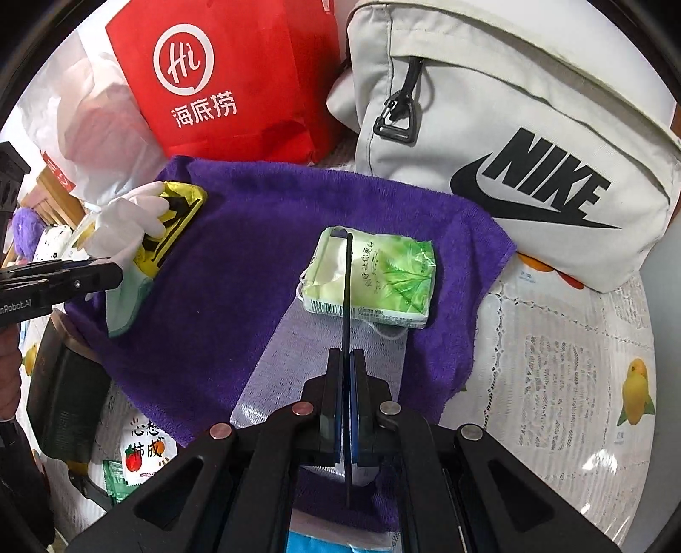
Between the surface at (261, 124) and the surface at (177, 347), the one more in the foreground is the surface at (177, 347).
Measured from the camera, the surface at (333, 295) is 0.146 metres away.
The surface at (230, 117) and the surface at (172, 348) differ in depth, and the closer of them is the surface at (172, 348).
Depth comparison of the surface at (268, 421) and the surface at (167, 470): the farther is the surface at (268, 421).
